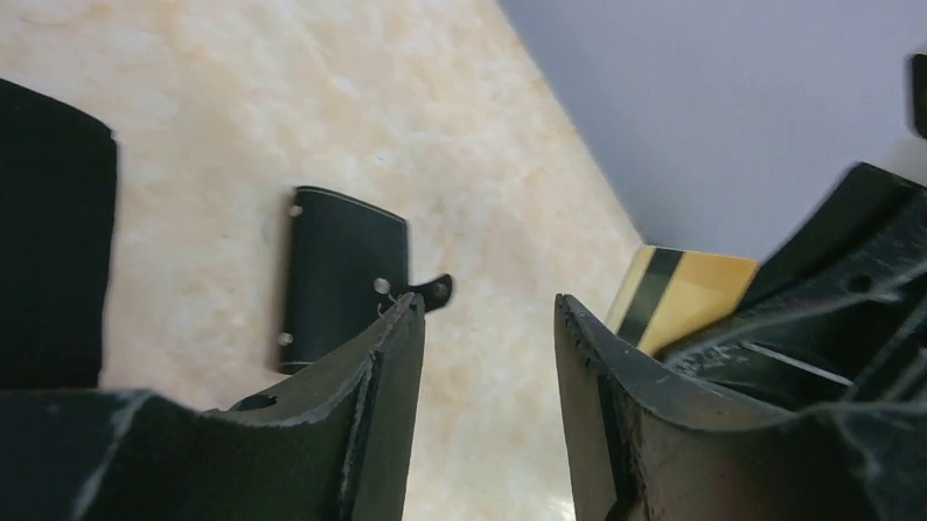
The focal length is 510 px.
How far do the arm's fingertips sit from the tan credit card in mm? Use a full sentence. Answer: The separation between the fingertips and the tan credit card measures 79 mm.
